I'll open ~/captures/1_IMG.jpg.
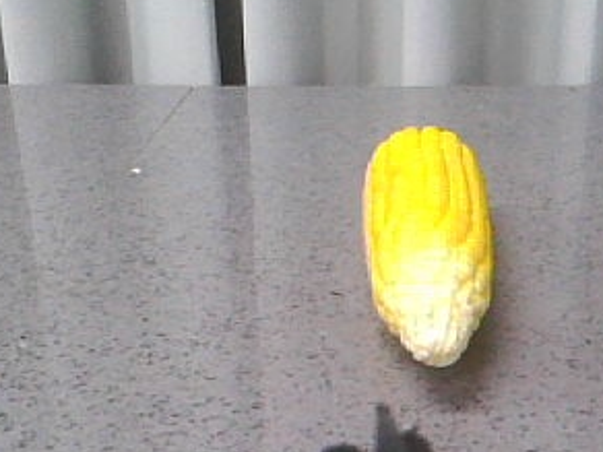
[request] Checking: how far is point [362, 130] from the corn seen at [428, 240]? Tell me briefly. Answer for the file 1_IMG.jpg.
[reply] Around 11.7 in.
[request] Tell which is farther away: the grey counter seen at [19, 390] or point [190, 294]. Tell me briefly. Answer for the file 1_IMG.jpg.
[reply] Point [190, 294], it's more distant.
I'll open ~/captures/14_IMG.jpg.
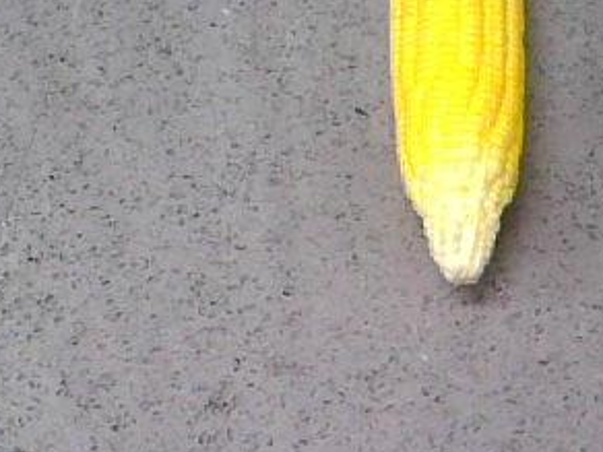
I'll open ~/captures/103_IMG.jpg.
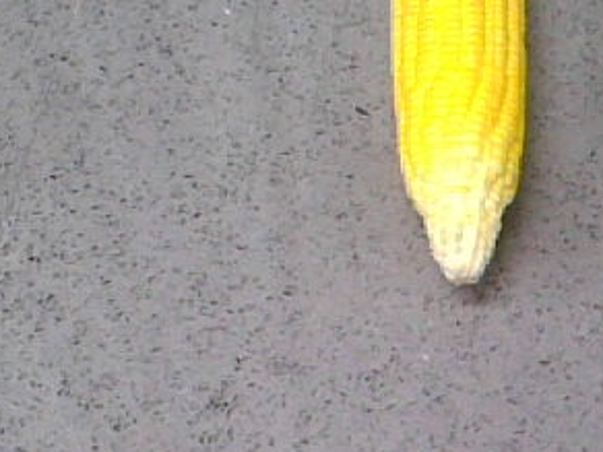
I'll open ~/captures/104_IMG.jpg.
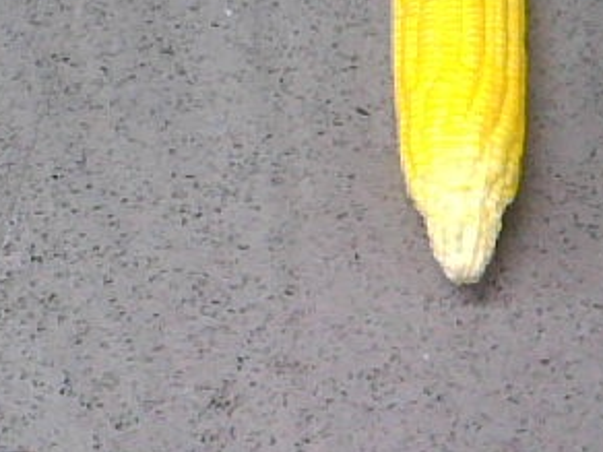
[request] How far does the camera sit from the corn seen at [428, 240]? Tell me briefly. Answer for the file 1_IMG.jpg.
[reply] Its depth is about 13.3 in.
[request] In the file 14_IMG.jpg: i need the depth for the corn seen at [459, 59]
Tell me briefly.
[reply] The camera is 13.5 in from the corn seen at [459, 59].
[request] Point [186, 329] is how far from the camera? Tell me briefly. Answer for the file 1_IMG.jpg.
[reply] Looks like 14.8 in.
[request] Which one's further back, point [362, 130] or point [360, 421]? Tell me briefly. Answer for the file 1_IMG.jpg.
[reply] That's point [362, 130].
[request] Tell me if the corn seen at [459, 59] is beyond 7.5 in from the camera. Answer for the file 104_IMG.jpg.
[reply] Yes.
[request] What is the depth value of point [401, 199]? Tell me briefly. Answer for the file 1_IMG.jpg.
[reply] Somewhere near 14.7 in.
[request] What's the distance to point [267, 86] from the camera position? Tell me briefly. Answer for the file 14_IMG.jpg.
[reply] It's roughly 15.9 in from the lens.
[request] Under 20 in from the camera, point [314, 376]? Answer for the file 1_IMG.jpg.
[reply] Yes.
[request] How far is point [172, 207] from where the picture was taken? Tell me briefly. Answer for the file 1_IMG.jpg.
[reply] Looks like 19.7 in.
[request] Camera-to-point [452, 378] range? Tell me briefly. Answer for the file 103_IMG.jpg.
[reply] Looks like 12.5 in.
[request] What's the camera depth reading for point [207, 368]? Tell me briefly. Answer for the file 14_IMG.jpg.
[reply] 12.8 in, roughly.
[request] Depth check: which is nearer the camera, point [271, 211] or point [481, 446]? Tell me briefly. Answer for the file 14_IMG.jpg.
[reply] Should be point [481, 446].
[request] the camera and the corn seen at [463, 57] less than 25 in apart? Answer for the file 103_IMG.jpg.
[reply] Yes.
